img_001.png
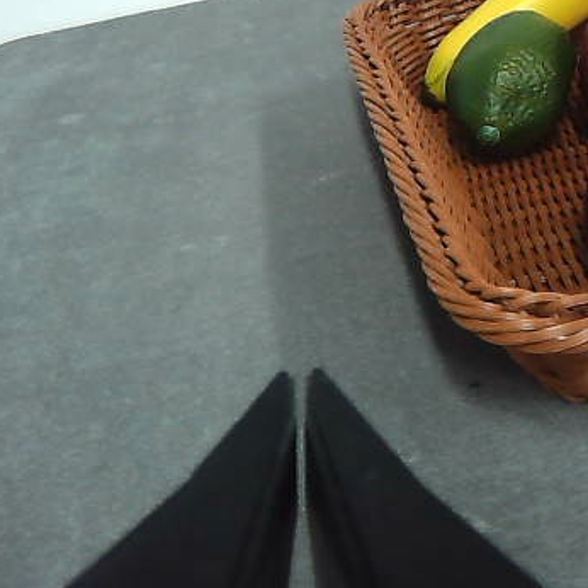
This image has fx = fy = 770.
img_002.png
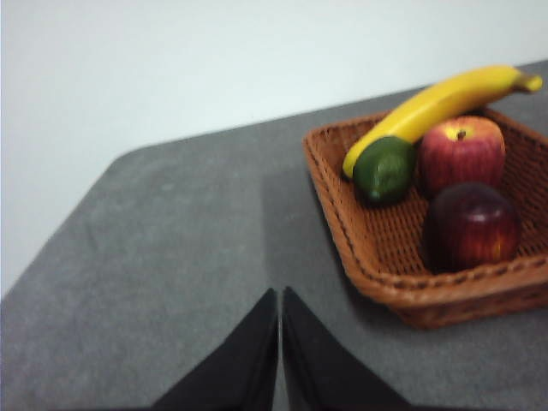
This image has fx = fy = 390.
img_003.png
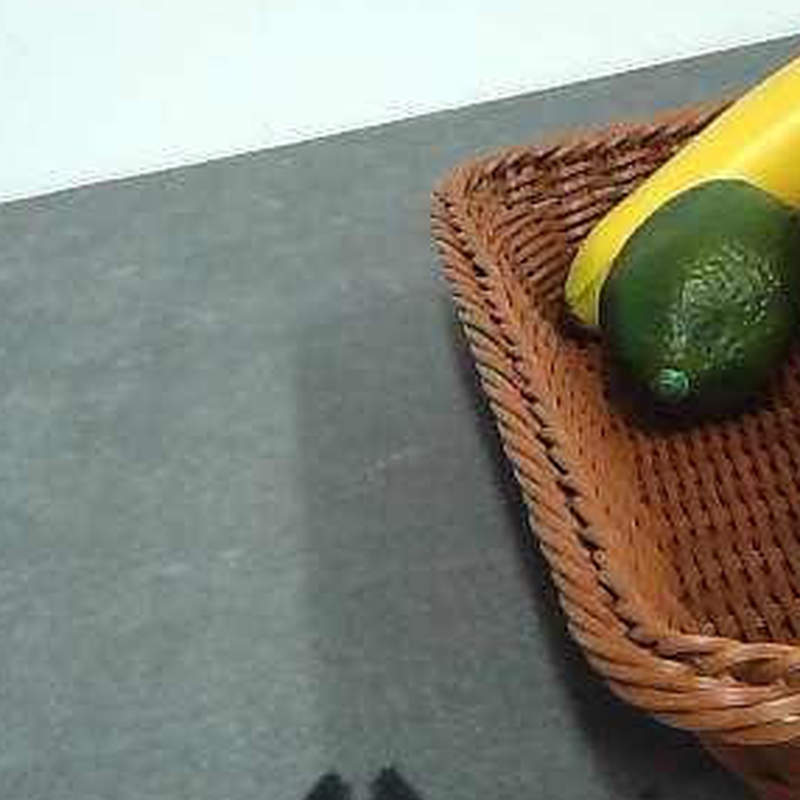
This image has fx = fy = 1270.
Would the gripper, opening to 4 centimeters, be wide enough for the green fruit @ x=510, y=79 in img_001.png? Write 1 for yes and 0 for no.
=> 0
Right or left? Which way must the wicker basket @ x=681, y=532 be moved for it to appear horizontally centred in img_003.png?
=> left
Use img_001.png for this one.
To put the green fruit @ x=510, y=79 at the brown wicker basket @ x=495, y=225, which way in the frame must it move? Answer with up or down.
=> down
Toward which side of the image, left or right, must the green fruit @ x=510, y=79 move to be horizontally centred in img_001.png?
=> left
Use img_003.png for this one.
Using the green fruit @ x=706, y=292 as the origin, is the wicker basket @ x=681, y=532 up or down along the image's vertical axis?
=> down
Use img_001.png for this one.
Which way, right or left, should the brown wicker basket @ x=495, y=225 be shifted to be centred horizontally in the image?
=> left
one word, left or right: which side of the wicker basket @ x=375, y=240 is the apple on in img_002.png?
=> right
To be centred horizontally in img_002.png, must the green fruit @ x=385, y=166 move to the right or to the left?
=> left
